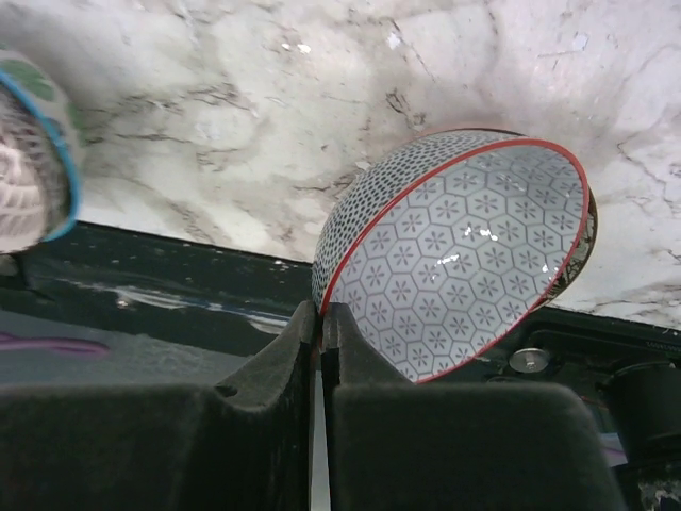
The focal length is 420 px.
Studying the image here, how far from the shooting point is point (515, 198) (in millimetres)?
177

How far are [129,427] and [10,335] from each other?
50.7cm

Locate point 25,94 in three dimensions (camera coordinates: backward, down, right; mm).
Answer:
(-180, -71, -138)

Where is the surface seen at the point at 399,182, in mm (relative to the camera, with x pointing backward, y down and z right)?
(-125, -22, 17)

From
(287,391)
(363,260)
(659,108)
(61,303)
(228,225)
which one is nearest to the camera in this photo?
(287,391)

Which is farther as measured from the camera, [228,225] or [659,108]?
[228,225]

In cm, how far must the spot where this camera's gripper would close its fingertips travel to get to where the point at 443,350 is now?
7.3

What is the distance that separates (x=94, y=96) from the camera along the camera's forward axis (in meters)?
0.236

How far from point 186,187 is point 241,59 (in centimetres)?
9.4

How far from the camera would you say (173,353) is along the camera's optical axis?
39.6cm

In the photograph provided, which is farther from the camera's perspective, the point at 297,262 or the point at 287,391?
the point at 297,262

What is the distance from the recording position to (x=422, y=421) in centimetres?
3.3

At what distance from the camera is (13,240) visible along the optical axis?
21.7 centimetres

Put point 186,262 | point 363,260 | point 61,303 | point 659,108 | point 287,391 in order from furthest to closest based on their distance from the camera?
1. point 61,303
2. point 186,262
3. point 659,108
4. point 363,260
5. point 287,391

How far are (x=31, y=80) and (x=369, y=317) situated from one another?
190mm

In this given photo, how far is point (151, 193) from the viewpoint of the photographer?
276mm

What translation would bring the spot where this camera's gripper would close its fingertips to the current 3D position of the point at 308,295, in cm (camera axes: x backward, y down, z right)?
(-17.1, 1.1, -1.9)

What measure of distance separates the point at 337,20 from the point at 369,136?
59 millimetres

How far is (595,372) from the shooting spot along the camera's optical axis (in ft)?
1.054

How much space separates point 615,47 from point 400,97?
97mm

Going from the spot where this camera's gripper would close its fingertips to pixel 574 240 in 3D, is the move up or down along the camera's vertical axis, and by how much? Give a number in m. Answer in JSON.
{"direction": "up", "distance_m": 0.026}

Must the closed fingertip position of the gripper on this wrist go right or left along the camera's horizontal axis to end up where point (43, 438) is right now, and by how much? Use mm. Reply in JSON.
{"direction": "left", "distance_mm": 16}

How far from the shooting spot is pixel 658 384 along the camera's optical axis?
0.285 meters

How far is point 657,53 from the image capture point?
0.604ft

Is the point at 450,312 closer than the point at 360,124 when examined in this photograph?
Yes

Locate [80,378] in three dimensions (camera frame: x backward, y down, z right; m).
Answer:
(-0.457, 0.133, -0.289)

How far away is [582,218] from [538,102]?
69 mm
